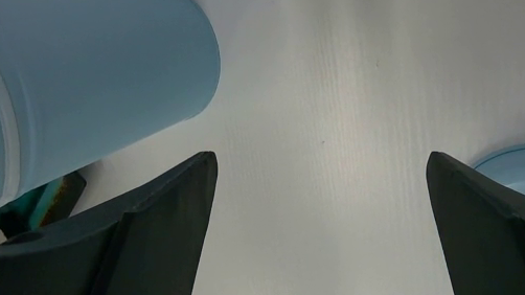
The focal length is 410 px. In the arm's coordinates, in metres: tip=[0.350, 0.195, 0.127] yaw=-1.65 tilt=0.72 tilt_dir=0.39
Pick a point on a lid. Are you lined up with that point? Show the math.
Lid: at (1, 121)
Where the gripper would land if lowered straight down: (392, 97)
Gap right in the image: about -0.120 m
Gap up in the image: about 0.013 m (measured parallel to the ground, though from here the point appears below the landing spot)
Image right, in the arm's axes = (cos(yaw), sin(yaw)) = (cos(-1.65), sin(-1.65)) = (-0.079, -0.997)
Image up, in the arm's axes = (-sin(yaw), cos(yaw)) = (0.997, -0.079)
Move = gap right * image right + gap up * image up = -0.120 * (-0.079, -0.997) + 0.013 * (0.997, -0.079) = (0.022, 0.119) m
Target = tip + move = (0.350, 0.195) + (0.022, 0.119) = (0.372, 0.314) m
Length of the move = sqrt(0.022^2 + 0.119^2) = 0.121 m
Lined up (within 0.02 m)? 0.121 >= 0.02, so no
